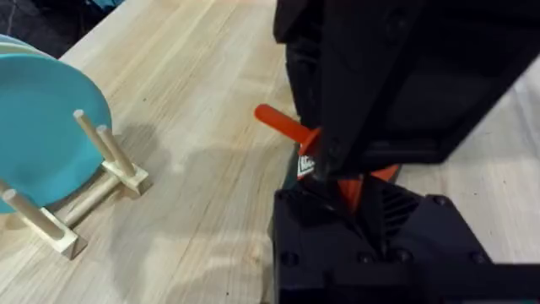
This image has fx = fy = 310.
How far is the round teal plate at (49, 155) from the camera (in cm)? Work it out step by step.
Real size ≈ 10.8 cm
Edges: (55, 61), (55, 200)
Size in the image = 200 - 61 = 139 px
Distance = focal length * real size / size in the image = 310 * 10.8 / 139 = 24.1 cm
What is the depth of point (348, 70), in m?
0.10
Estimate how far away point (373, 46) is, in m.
0.08
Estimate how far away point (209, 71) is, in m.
0.37
